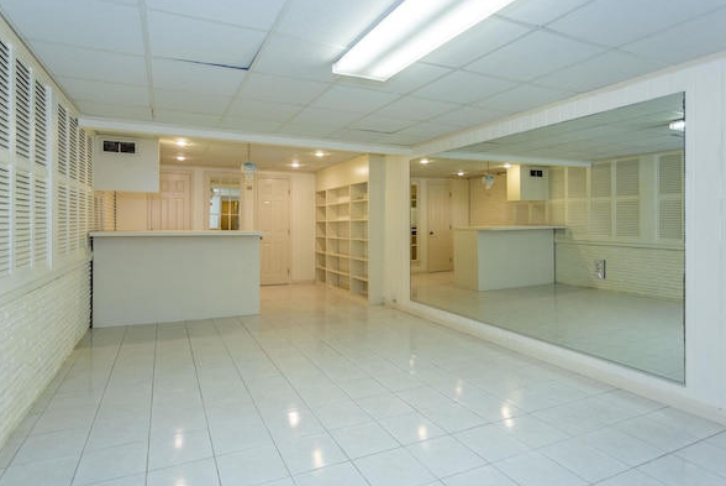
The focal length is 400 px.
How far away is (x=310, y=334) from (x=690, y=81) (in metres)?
4.02

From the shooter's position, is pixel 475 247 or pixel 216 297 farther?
pixel 475 247

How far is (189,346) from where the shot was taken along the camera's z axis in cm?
411

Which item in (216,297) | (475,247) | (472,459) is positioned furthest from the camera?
(475,247)

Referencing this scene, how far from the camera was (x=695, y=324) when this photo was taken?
9.08ft

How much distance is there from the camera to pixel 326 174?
26.5 feet

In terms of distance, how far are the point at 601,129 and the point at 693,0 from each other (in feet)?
5.64

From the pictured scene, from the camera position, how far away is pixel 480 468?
2092 millimetres

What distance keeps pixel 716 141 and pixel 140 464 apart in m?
3.96

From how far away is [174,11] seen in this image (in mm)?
2076

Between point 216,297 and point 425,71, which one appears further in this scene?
point 216,297

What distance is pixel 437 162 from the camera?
5.59m

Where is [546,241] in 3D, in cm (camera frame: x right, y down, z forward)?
(221, -2, 488)

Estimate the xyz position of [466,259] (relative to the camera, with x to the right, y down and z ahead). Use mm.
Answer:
(1709, 263, 6689)

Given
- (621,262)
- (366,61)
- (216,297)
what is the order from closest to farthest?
(366,61) → (621,262) → (216,297)

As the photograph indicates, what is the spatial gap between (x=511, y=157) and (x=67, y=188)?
4650 mm

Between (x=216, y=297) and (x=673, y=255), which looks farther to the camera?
(x=216, y=297)

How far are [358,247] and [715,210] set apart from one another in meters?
5.16

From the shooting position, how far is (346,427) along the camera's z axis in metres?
2.49

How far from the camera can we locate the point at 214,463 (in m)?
2.09

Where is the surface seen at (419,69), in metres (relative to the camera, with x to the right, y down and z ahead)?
(0.40, -1.25, 2.87)

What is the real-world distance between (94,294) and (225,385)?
2809 mm

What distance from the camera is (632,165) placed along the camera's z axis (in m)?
3.77
